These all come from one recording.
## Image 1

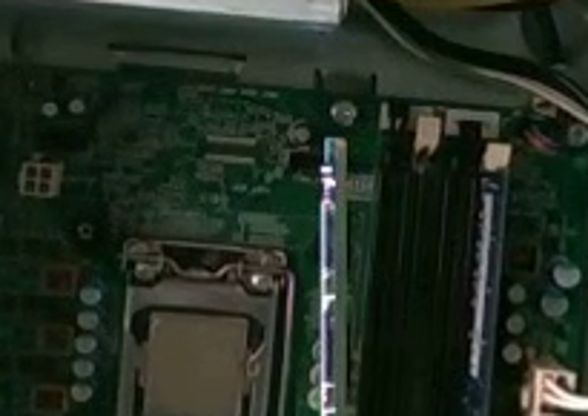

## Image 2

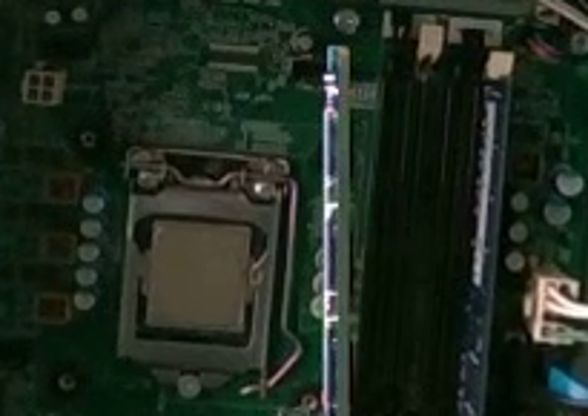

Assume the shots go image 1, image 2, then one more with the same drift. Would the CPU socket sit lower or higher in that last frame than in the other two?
Higher.
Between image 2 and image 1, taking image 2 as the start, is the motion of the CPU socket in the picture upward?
No.
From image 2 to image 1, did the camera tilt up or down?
Up.
